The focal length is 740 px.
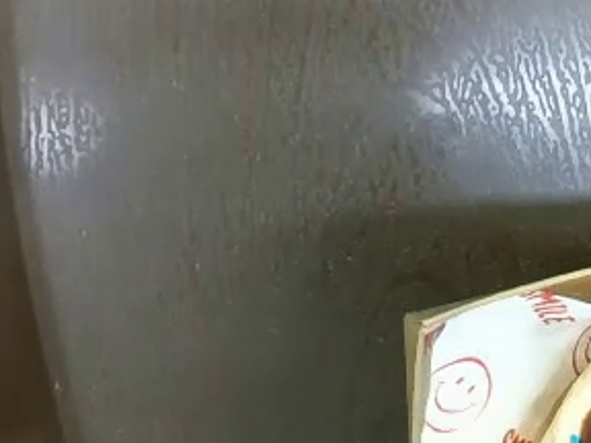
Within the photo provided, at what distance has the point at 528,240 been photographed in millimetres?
191

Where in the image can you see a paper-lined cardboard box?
(473, 376)

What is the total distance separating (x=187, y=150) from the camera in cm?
20.3

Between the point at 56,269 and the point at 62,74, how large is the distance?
0.06 metres

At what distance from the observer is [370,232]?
0.20m

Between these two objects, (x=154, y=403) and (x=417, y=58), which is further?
(x=154, y=403)

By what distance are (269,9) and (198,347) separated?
9.8 centimetres

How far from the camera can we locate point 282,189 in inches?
7.89

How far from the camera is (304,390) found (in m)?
0.21

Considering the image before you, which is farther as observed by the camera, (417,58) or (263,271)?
(263,271)

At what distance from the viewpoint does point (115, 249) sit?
0.21m

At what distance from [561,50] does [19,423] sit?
7.62 inches

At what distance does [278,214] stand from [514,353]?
7.9cm

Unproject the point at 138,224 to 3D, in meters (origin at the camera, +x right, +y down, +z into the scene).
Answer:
(-0.045, 0.000, 0.210)

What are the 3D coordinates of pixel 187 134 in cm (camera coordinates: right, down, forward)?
(-3.0, -2.4, 20.1)

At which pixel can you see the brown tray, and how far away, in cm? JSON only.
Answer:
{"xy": [265, 101], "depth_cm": 19.6}

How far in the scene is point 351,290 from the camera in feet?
0.67

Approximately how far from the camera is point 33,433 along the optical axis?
0.22 metres
